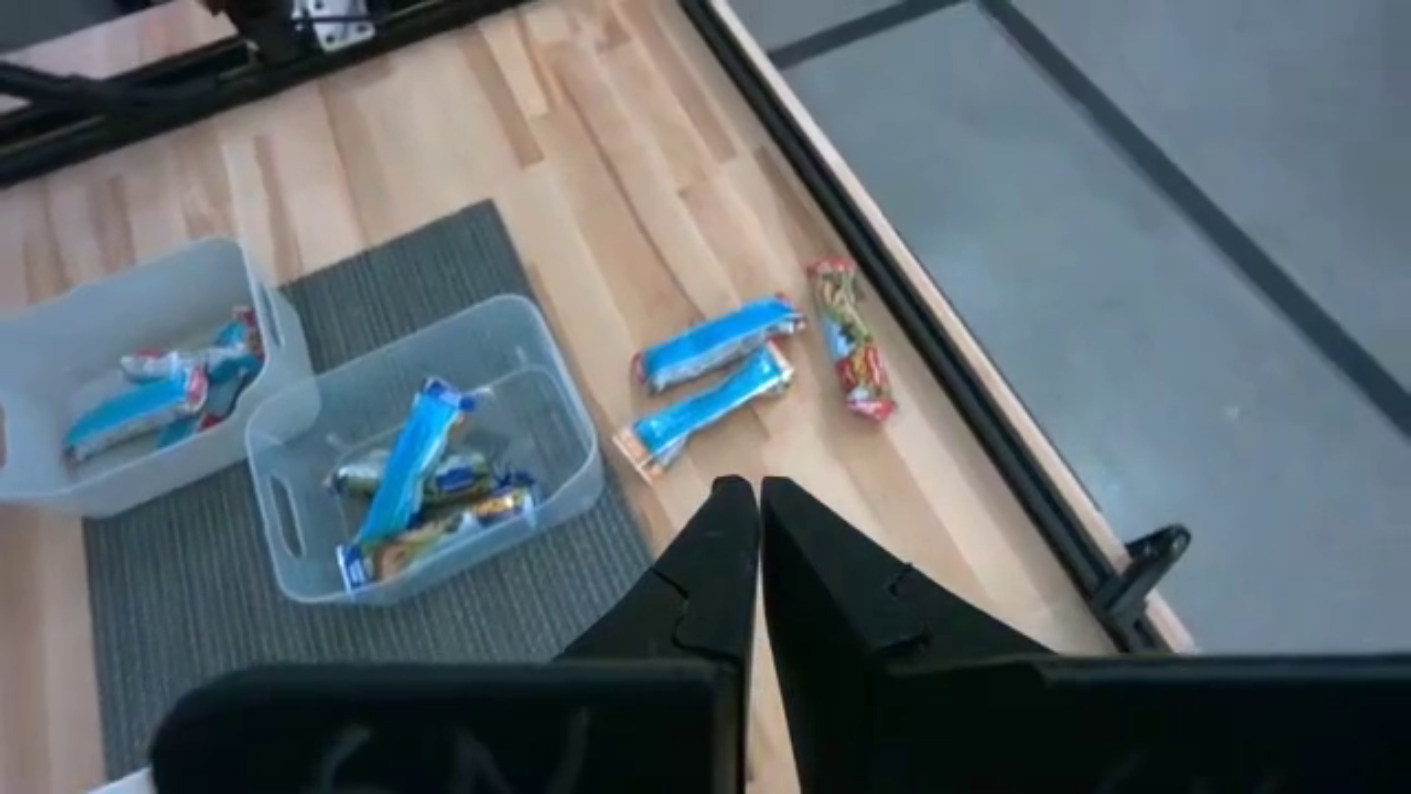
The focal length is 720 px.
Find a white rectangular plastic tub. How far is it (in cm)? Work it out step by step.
Pixel: (159, 307)
Opposite edges: (99, 282), (180, 485)
Apparent size = √((180 - 99)² + (485 - 282)²) = 219 px
Actual size ≈ 15.3 cm
Depth = focal length · actual size / apparent size = 720 · 15.3 / 219 = 50.3 cm
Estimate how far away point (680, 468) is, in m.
0.502
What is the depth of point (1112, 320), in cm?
148.3
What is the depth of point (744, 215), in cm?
59.1
